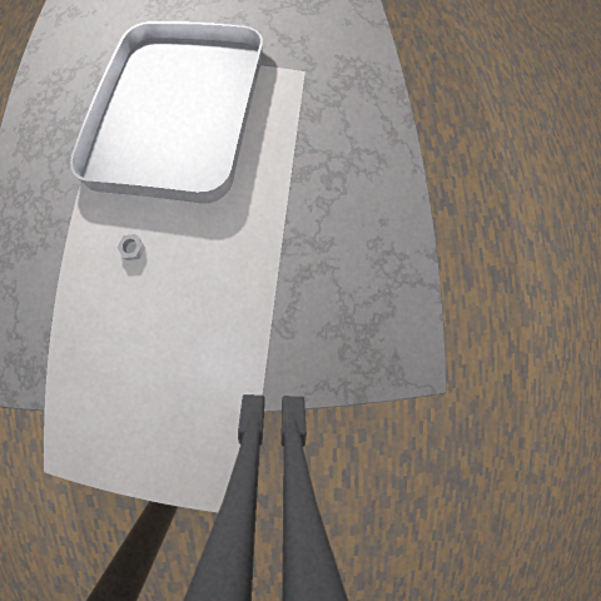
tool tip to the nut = 317 mm.
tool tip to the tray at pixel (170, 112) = 407 mm.
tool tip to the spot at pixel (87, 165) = 404 mm.
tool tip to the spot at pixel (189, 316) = 271 mm.
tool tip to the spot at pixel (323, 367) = 265 mm.
